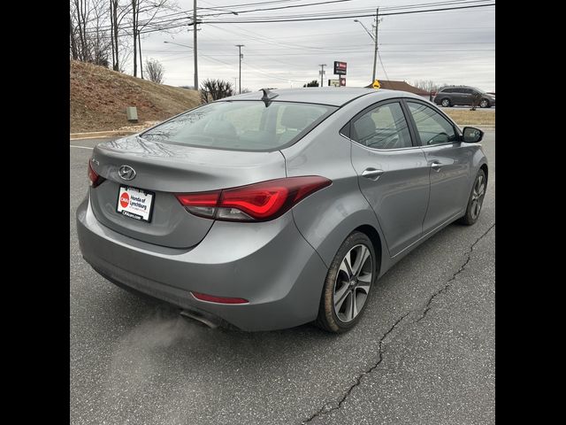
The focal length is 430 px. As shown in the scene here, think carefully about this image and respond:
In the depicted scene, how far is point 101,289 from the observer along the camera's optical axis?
322 cm

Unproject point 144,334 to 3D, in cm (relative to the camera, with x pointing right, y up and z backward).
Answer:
(-86, -76, -267)

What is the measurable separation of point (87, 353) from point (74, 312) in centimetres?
53

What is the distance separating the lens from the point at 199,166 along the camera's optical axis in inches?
83.9

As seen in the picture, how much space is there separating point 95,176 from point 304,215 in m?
1.34

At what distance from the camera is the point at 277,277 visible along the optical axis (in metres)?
2.12

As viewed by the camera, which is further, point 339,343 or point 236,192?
point 339,343

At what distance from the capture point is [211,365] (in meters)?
2.39

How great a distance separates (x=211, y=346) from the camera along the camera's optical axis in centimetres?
256

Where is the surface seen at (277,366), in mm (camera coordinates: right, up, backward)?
(-32, -865, -2410)

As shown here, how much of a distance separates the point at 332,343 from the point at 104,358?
1.33 metres

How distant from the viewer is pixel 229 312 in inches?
83.1

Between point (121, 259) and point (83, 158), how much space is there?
7.76 m

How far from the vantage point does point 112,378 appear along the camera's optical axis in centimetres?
228

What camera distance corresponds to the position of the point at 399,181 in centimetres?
299

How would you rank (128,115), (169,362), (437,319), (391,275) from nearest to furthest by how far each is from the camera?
(169,362) → (437,319) → (391,275) → (128,115)

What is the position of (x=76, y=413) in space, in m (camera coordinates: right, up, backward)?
(-0.99, -0.96, -2.04)

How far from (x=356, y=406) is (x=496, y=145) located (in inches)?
79.7

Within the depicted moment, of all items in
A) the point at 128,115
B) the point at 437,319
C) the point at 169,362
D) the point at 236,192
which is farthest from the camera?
the point at 128,115

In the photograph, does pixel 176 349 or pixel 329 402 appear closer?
pixel 329 402

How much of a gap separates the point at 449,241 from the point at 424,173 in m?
1.39

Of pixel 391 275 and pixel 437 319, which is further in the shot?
pixel 391 275

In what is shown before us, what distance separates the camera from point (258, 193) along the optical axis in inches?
80.6
